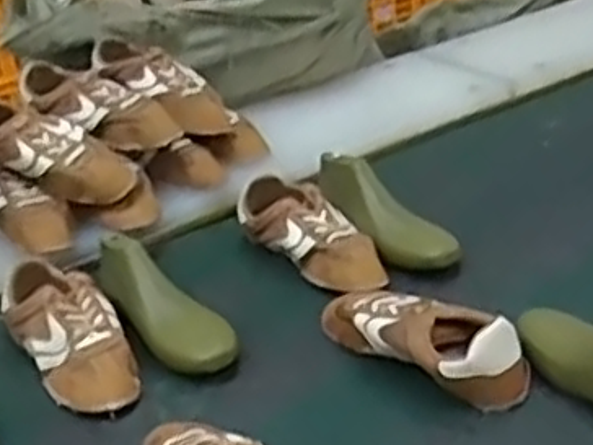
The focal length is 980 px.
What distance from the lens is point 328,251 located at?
1105mm

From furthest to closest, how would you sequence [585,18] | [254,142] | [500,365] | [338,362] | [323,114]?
[585,18] → [323,114] → [254,142] → [338,362] → [500,365]

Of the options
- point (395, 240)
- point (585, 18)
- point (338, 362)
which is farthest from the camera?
point (585, 18)

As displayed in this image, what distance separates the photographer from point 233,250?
4.021 ft

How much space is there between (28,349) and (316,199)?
1.210ft

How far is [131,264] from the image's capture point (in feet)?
3.527

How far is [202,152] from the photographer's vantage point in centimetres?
129.9

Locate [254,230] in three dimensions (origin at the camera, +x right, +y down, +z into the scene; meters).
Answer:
(-0.049, 0.011, 1.188)

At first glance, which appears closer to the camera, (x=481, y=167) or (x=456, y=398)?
(x=456, y=398)

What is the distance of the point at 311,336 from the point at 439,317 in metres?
0.160

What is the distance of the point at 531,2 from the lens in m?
2.099

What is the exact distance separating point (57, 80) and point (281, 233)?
0.414m

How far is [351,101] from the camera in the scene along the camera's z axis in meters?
1.597

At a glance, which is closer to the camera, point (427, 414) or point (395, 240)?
point (427, 414)

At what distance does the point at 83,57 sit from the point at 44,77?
0.309ft

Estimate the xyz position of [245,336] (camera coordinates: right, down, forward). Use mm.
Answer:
(-55, 125, 1062)

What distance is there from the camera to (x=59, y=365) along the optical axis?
1003 mm

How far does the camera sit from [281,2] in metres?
1.433

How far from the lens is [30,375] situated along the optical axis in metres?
1.034

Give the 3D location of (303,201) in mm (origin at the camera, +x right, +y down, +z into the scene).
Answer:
(10, -25, 1178)

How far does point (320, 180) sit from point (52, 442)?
0.479 m

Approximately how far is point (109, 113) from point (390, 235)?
1.263ft

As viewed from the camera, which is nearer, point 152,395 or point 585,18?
point 152,395
